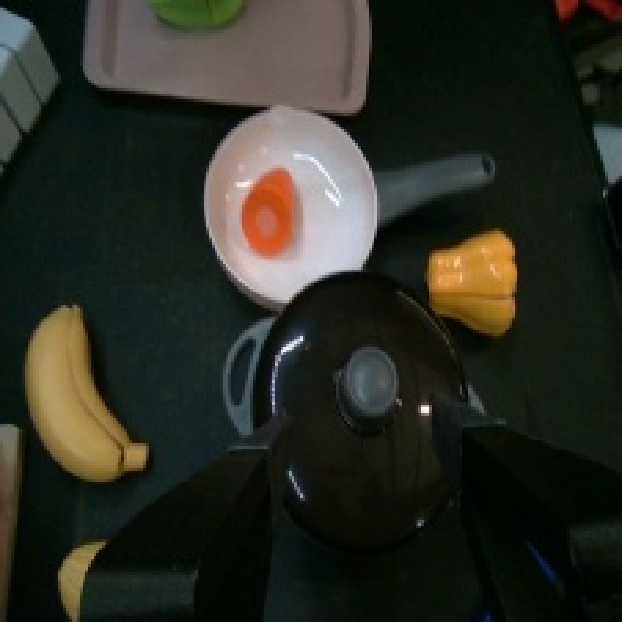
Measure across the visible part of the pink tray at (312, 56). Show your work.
Actual size ≈ 22.2 cm
Edge pixels: (83, 56), (367, 56)
Apparent size = 367 - 83 = 284 px
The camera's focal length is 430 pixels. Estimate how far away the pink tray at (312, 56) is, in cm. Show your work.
Depth = focal length · actual size / apparent size = 430 · 22.2 / 284 = 33.6 cm
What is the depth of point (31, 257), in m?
0.286
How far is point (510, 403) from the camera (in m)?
0.312
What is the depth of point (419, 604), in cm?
26.9
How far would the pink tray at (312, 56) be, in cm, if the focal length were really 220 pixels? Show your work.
Depth = focal length · actual size / apparent size = 220 · 22.2 / 284 = 17.2 cm
